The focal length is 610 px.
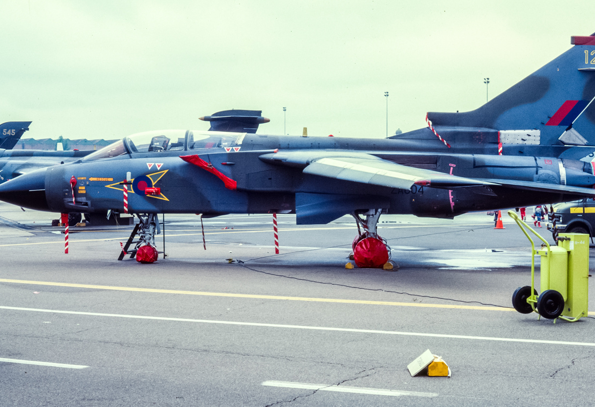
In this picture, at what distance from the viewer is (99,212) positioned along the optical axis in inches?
614

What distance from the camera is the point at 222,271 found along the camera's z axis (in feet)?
45.4

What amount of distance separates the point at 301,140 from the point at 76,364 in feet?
33.2

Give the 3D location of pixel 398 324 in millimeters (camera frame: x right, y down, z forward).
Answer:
(1413, 1687, 8452)

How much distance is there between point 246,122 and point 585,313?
22.6m

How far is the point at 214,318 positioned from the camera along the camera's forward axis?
29.3 ft

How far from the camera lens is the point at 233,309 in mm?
9579

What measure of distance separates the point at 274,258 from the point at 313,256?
112 centimetres

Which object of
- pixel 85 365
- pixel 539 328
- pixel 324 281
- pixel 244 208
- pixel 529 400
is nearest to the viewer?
pixel 529 400

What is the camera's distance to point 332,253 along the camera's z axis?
1738 cm

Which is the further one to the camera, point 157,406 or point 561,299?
point 561,299

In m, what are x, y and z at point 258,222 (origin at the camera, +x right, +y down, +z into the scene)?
(-1.94, 0.93, 30.59)

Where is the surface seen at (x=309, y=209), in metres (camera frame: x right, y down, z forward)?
(0.29, 0.15, 14.50)

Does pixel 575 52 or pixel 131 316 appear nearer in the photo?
pixel 131 316

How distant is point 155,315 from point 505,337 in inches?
196

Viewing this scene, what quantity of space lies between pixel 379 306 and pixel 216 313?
8.49 ft

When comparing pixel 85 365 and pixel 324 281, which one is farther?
pixel 324 281

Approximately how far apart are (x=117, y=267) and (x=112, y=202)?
1.68 m

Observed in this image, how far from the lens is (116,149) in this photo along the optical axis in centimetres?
1589

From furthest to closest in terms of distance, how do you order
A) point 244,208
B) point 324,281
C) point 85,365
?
point 244,208 → point 324,281 → point 85,365

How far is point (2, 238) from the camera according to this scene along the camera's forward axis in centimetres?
2197

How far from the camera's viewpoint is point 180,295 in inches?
424

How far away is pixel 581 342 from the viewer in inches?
287
